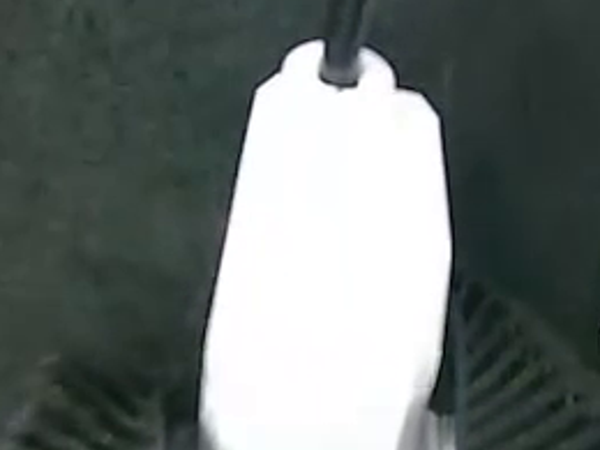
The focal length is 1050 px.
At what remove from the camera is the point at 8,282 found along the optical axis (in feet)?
0.42

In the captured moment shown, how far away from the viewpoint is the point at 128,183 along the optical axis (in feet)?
0.42

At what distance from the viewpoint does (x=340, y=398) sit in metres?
0.11

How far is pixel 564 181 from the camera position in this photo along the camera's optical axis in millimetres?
134

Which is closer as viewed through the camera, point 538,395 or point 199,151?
point 538,395

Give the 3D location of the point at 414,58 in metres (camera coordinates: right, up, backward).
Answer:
(0.014, 0.021, -0.129)

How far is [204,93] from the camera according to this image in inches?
4.99

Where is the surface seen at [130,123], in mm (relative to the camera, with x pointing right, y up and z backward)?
(-20, 12, -127)

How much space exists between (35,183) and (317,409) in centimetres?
4.4

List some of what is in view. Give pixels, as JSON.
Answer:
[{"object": "white connector", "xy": [326, 234]}]

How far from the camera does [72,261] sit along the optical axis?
0.13 metres

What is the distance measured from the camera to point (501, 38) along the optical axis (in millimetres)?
129

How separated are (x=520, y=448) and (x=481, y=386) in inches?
0.43

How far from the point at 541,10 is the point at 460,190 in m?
0.03

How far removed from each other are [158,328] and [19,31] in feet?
0.13

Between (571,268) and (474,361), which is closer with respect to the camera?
(474,361)

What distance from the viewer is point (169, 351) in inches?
5.25
